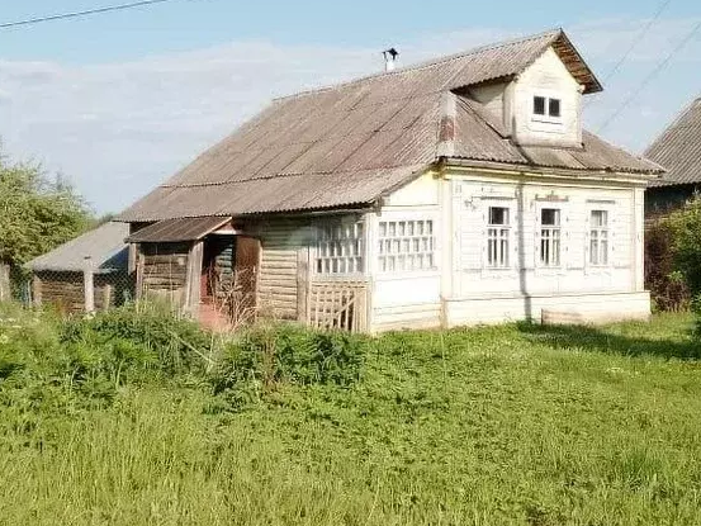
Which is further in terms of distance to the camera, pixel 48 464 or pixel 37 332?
pixel 37 332

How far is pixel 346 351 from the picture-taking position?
10168 mm

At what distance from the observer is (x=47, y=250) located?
35.6m

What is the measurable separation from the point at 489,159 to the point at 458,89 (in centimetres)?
323

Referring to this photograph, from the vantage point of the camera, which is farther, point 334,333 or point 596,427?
point 334,333

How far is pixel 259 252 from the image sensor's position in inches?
802

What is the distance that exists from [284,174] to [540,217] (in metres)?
5.75

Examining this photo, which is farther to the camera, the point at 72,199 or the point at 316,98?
the point at 72,199

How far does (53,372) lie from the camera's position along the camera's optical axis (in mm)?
8707

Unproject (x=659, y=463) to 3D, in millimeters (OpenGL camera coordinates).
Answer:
(2194, -1421, -6813)

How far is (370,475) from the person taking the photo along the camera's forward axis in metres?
6.90

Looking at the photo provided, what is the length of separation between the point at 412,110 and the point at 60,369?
1408 cm

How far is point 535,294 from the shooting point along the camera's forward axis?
806 inches

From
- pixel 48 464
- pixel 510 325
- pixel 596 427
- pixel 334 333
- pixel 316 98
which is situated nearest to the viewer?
pixel 48 464

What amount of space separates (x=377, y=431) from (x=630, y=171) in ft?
50.3

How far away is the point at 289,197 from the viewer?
19.5 m

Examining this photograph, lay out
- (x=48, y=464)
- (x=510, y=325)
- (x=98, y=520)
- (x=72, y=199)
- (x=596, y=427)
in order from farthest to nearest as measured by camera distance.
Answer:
(x=72, y=199) > (x=510, y=325) > (x=596, y=427) > (x=48, y=464) > (x=98, y=520)

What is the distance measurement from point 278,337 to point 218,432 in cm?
216

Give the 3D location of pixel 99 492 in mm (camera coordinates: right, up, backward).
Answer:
(-1675, -1534, -6584)

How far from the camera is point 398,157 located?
19.2 meters

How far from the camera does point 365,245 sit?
1783 centimetres

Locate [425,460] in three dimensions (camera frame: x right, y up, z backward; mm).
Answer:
(558, -1472, -7223)

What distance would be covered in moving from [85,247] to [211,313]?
9.48m
